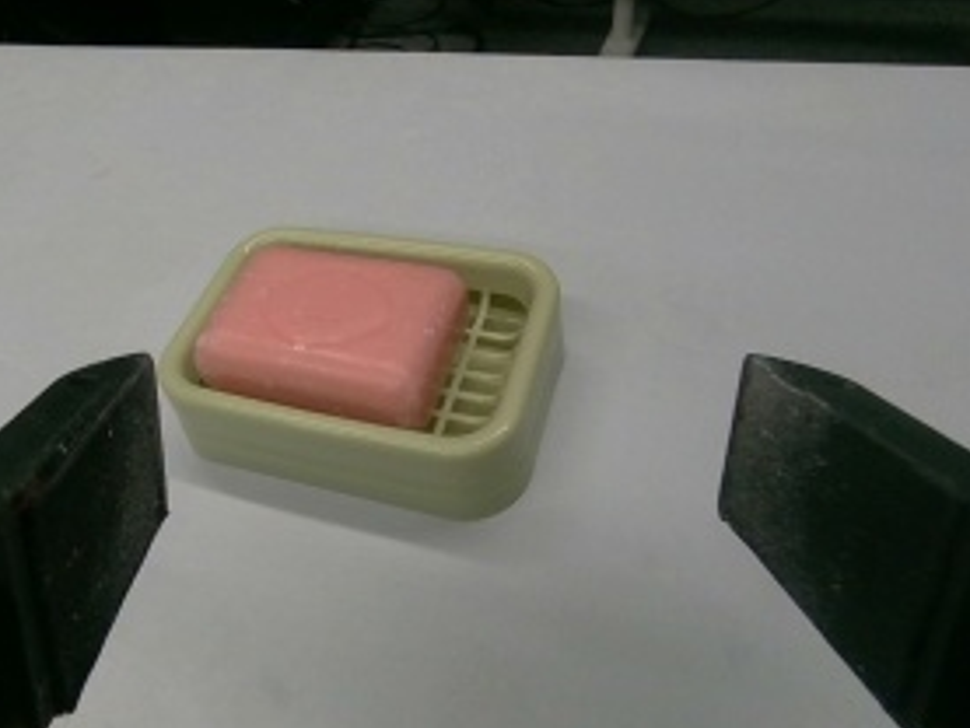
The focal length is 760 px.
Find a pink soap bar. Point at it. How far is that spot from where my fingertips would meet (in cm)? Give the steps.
Where the fingertips would meet: at (440, 415), depth ≈ 11.2 cm
Pink soap bar: at (327, 337), depth ≈ 22.8 cm
Forward = object depth - fingertip depth = 22.8 - 11.2 = 11.6 cm
Right of the fingertips ≈ -2.5 cm
Down from the fingertips ≈ -1.6 cm
Distance = sqrt(forward^2 + right^2 + down^2) = sqrt(11.6^2 + (-2.5)^2 + (-1.6)^2) = 12.0 cm
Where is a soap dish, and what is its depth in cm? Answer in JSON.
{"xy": [446, 467], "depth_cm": 21.4}
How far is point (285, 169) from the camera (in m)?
0.365
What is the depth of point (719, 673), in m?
0.192
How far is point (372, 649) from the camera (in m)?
0.212
